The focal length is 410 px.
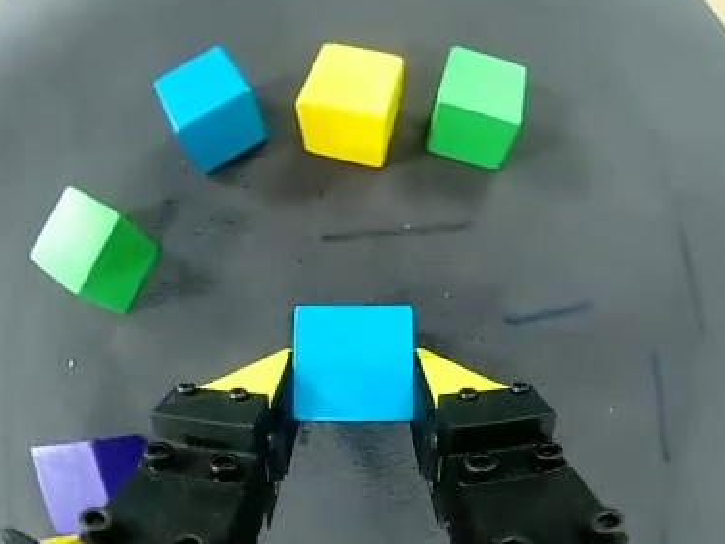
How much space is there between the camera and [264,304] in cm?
13.2

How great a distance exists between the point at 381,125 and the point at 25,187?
0.172 m

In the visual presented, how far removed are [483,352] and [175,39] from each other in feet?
0.661

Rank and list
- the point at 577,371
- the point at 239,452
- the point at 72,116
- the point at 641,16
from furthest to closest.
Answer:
1. the point at 641,16
2. the point at 72,116
3. the point at 577,371
4. the point at 239,452

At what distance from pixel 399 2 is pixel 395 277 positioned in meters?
0.143

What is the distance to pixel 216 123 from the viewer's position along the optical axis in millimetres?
127

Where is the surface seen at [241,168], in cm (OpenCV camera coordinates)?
(-4.6, -3.9, 14.6)

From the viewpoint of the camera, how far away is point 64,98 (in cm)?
15.9

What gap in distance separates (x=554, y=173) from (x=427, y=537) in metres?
0.142

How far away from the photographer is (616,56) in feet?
0.545

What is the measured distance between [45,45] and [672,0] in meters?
0.456

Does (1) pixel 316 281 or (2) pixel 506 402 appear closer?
(2) pixel 506 402

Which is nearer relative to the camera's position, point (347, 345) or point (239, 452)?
point (239, 452)

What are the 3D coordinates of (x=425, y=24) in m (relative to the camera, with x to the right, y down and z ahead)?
(0.031, -0.119, 0.169)

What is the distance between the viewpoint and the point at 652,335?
12.8 centimetres

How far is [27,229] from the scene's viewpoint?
13.8cm

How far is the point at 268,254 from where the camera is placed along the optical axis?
137mm

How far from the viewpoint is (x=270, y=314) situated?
131mm

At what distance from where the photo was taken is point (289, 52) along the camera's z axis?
16.3cm

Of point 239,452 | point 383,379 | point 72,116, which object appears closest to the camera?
point 239,452

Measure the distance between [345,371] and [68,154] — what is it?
0.163 meters

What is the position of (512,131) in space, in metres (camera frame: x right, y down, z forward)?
(0.050, -0.046, 0.123)
